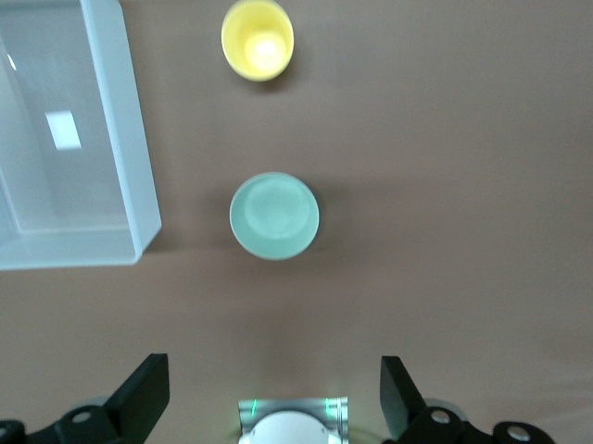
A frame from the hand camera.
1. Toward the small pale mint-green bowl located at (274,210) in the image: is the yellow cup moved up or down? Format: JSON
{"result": "down"}
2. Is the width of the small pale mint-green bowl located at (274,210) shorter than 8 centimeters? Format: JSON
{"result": false}
